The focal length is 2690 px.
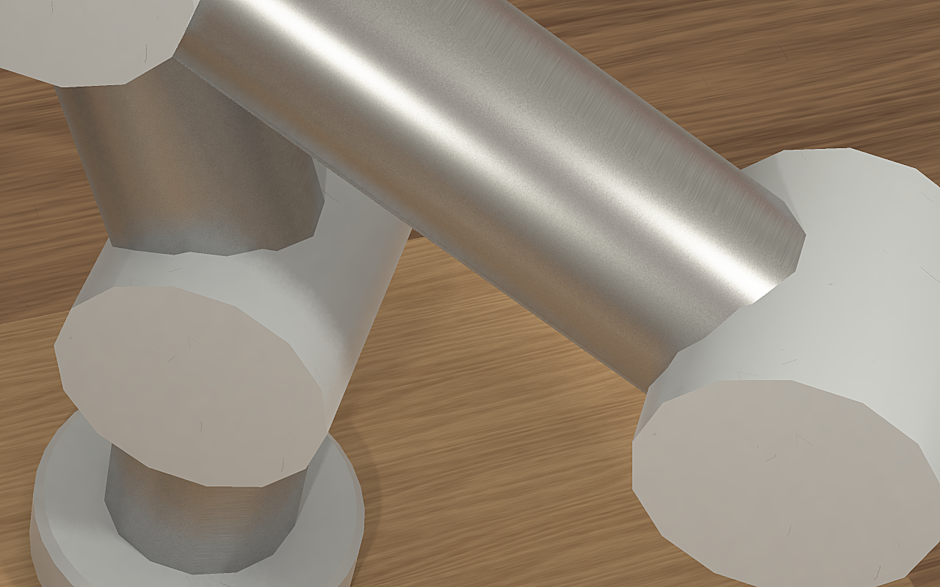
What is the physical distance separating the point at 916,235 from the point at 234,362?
0.251 m

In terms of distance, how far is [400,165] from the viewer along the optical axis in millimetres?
897

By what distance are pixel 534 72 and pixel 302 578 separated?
31.0 cm

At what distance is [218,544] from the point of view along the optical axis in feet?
3.614

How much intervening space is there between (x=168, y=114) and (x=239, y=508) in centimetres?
21.1

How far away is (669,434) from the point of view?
2.952 feet

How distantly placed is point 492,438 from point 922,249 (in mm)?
356

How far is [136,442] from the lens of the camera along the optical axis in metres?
1.034

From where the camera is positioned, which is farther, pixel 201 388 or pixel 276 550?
pixel 276 550

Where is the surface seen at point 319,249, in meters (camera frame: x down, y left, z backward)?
(-0.016, 0.056, -1.003)

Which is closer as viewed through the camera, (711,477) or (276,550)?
(711,477)

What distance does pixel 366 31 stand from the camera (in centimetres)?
88.3

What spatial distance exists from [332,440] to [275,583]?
0.083 m

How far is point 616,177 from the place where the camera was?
35.25 inches

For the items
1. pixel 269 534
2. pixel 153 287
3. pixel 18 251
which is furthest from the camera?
pixel 18 251

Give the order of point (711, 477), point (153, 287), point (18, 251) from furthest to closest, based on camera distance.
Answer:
1. point (18, 251)
2. point (153, 287)
3. point (711, 477)

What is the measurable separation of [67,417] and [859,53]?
158.4 cm

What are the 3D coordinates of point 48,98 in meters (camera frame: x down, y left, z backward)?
(-0.174, 0.377, -2.407)

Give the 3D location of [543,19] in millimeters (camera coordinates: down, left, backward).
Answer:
(-265, -71, -2601)

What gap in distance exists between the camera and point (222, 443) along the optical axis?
1021 millimetres

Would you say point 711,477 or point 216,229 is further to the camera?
point 216,229

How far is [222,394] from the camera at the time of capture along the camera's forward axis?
100.1 cm

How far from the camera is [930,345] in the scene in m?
0.901
